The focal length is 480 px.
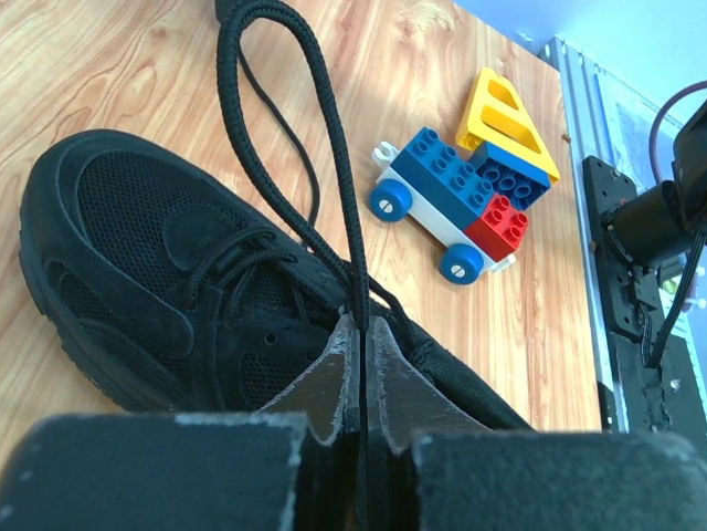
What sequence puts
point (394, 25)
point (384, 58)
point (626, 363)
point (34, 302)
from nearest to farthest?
point (34, 302)
point (626, 363)
point (384, 58)
point (394, 25)

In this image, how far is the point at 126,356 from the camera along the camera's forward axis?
0.176 meters

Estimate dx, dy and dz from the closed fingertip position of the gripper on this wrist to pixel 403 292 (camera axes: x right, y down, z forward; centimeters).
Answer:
(2.8, -0.2, 15.4)

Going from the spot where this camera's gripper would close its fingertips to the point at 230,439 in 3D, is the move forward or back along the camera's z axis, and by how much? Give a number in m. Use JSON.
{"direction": "back", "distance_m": 0.115}

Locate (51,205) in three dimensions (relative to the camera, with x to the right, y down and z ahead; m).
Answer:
(-0.109, -0.022, 0.175)

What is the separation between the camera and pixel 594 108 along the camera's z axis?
55.7 cm

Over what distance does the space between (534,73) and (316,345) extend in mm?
486

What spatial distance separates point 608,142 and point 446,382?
0.488 metres

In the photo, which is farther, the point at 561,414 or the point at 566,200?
the point at 566,200

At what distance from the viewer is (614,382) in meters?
0.359

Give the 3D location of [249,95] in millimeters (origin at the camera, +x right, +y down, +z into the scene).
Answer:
(-69, -112, 318)

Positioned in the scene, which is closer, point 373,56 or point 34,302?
point 34,302

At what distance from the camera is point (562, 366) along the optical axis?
339 millimetres

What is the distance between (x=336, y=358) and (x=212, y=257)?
0.266 feet

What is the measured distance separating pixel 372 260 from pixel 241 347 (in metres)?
0.153

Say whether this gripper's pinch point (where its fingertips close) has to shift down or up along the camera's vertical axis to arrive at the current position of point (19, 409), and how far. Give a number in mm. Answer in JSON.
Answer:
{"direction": "down", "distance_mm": 38}

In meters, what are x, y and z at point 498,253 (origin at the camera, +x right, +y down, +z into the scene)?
(0.094, -0.007, 0.306)

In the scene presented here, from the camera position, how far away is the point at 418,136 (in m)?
0.303

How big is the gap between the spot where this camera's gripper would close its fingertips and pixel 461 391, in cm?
4.3

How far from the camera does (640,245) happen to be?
0.406 metres

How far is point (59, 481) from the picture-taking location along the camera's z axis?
3.2 centimetres

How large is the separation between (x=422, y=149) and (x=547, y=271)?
0.162m

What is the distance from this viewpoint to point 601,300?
0.397 meters

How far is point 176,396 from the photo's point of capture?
0.174 m

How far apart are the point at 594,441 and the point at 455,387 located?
13.2 cm

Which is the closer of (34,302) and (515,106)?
(34,302)

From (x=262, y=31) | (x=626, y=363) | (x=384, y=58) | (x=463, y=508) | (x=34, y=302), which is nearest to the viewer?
(x=463, y=508)
